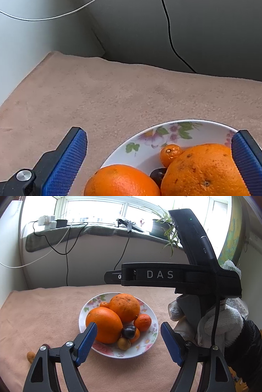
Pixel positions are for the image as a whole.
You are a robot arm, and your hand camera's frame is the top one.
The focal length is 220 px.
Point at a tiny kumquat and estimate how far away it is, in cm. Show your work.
Position in the image: (170, 154)
Opposite edges: (160, 162), (177, 145)
Size in pixels = √((177 − 160)² + (162 − 145)²) = 24 px
Actual size ≈ 2.3 cm
Depth = focal length × actual size ÷ size in pixels = 220 × 2.3 ÷ 24 = 21.1 cm
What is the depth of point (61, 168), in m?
0.081
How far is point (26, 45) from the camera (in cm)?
43.6
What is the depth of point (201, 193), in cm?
13.7
